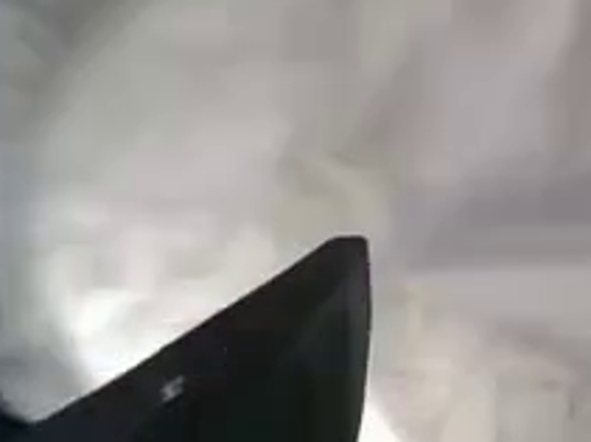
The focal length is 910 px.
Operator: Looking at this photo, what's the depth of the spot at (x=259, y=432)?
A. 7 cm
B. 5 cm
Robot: A
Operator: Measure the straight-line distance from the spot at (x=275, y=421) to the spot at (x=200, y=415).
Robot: 1 cm
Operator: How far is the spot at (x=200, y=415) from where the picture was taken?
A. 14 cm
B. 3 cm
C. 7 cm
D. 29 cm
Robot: C
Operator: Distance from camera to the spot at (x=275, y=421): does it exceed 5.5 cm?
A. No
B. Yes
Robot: B
